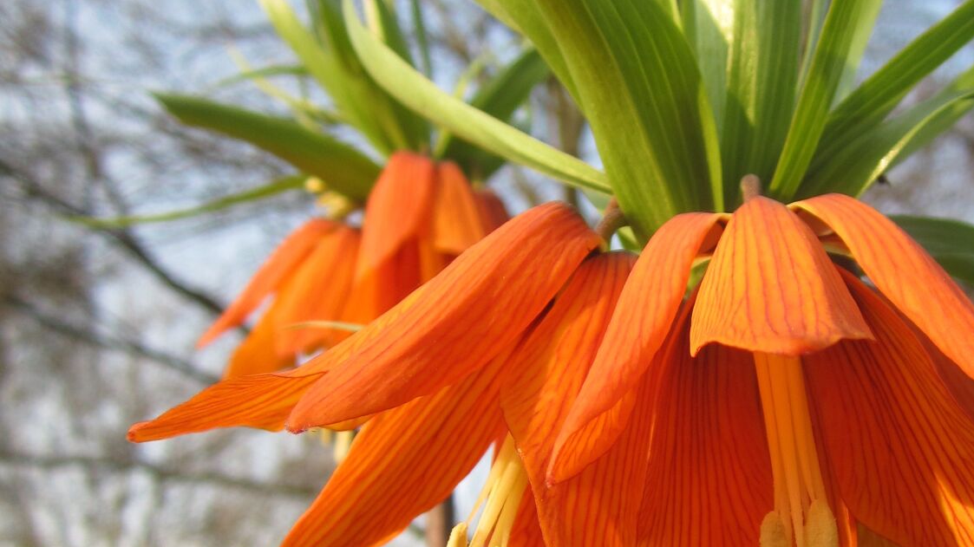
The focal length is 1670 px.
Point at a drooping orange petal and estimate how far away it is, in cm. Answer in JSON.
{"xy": [700, 499], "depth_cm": 24.8}
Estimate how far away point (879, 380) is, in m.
0.25
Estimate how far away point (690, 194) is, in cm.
25.9
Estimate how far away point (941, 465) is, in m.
0.24
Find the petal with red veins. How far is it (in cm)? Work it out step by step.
Location: (772, 287)
Edge pixels: (715, 250), (865, 339)
Size in pixels = √((865 − 715)² + (339 − 250)²) = 174 px
Physical size ≈ 2.2 cm
Depth = focal length × physical size / size in pixels = 1670 × 2.2 / 174 = 21.1 cm
